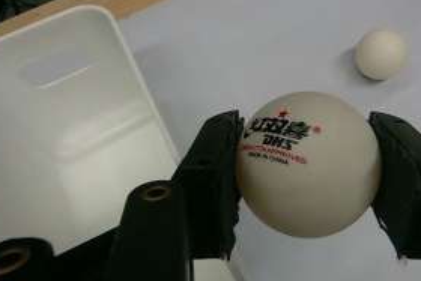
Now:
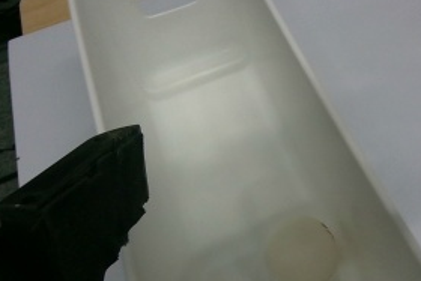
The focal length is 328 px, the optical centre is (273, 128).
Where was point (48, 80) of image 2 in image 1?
out of view
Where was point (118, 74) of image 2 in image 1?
[13, 151]
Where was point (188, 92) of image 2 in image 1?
[101, 150]
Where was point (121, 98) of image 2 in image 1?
[12, 181]
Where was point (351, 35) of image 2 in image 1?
[260, 71]
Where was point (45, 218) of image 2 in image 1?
on the gripper
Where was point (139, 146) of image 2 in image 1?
on the gripper
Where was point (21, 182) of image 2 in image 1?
out of view
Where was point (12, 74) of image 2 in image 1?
out of view
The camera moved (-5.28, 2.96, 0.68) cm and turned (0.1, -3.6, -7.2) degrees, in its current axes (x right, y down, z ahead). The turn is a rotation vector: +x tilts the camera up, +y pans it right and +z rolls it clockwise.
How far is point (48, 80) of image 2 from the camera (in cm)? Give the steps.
Same point in image 1: out of view, so can't triangulate
Depth ≈ 27.1 cm
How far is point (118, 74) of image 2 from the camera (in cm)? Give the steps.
Same point in image 1: (13, 151)
Lens distortion: small
With the camera's turn undone = (13, 151) rotated by (-0.1, 3.6, 7.2) degrees = (44, 120)
Parallax in x = 44 − 118 = -74 px
Pixels from centre = 44 − 273 = -229 px
Depth = (focal length × move right − pixels from centre × move ahead) / parallax = (328 × (-5.28) − (-229) × 0.68) / (-74) = (-1731.84 − (-155.72)) / (-74) = -1576.12 / (-74) = 21.3 cm
